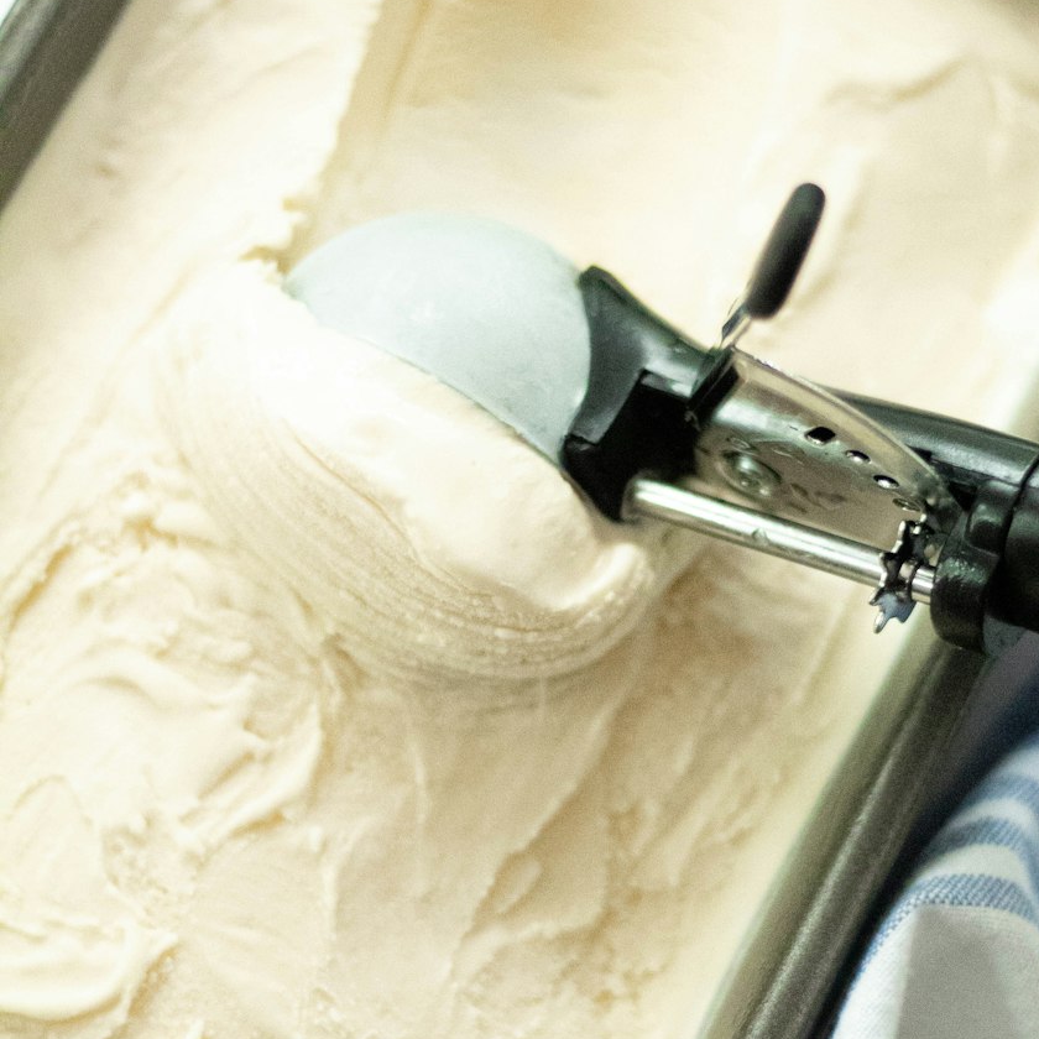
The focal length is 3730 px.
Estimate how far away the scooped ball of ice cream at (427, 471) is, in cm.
40.7
